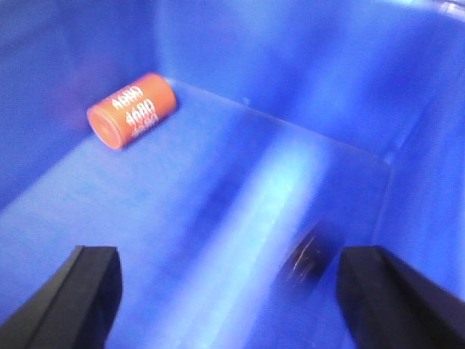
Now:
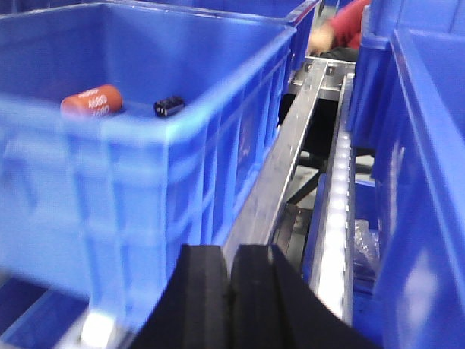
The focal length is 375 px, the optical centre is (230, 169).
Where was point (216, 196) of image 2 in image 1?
out of view
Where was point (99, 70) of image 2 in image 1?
[146, 46]
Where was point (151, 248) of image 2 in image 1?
out of view
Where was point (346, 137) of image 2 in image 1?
out of view
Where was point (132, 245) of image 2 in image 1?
out of view
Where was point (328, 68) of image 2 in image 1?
out of view
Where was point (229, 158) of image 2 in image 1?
out of view
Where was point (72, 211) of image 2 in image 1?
out of view
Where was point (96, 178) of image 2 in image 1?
out of view
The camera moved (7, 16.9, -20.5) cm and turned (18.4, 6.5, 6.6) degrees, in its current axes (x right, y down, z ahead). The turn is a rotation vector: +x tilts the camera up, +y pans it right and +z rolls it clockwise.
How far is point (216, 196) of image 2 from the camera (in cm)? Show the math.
Match in image 1: out of view, so can't triangulate
Depth by eye ≈ 30.7 cm
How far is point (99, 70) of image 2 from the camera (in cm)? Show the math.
Match in image 1: (146, 46)
Lens distortion: small
Without the rotation = (146, 46) rotated by (-18.4, -6.5, -6.6) degrees = (98, 181)
Disparity in y = 181 − 70 = 111 px
Pixels from centre = 181 − 169 = 12 px
Depth = (focal length × move down − pixels from centre × move ahead) ÷ disparity = (375 × 16.9 − 12 × (-20.5)) ÷ 111 = (6337.5 − (-246)) ÷ 111 = 6583.5 ÷ 111 = 59.3 cm
